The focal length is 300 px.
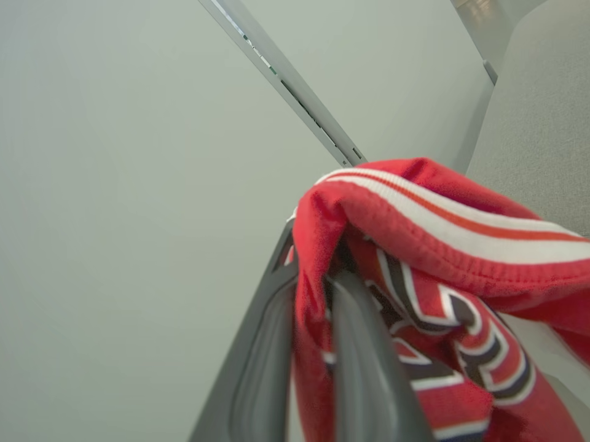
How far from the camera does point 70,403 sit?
409mm

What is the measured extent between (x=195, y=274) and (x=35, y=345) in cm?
22.7

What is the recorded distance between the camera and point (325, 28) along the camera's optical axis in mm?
752

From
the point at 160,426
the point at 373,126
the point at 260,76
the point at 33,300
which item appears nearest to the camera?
the point at 33,300

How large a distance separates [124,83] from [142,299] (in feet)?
1.143

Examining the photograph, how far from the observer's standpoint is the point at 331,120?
744mm

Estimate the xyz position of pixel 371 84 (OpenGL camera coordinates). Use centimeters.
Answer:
(21.9, 39.2, -83.1)

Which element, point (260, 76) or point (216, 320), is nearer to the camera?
point (216, 320)

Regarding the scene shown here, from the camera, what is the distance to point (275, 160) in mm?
639

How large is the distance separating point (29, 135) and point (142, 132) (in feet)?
0.483

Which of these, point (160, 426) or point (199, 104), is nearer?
point (160, 426)

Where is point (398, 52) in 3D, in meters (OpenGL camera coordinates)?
(0.331, 0.539, -0.917)

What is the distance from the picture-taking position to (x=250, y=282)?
0.580 m

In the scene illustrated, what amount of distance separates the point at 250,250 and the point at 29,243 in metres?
0.331

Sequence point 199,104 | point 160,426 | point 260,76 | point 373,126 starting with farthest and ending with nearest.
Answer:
point 373,126, point 260,76, point 199,104, point 160,426

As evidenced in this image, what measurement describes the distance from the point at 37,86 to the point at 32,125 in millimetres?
59

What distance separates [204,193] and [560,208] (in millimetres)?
565

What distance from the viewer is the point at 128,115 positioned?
0.478 m

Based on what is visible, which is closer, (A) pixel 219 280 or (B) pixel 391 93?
(A) pixel 219 280

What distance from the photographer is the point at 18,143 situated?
0.396 metres

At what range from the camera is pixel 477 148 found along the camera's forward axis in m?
0.668

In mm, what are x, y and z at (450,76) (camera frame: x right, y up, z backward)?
(591, 549, -1083)

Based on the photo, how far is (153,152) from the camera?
498mm
